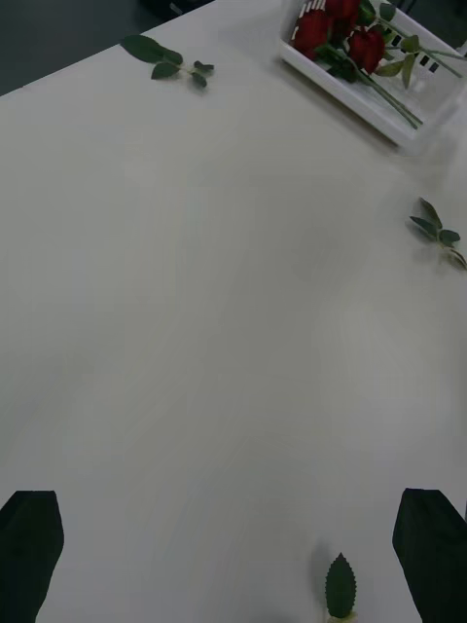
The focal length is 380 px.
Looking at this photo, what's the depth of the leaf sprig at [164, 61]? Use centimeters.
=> 61.7 centimeters
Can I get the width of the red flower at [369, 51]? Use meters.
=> 0.068 meters
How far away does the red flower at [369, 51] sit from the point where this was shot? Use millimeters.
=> 757 millimeters
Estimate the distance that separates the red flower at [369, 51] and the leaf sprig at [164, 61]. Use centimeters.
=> 42.6 centimeters
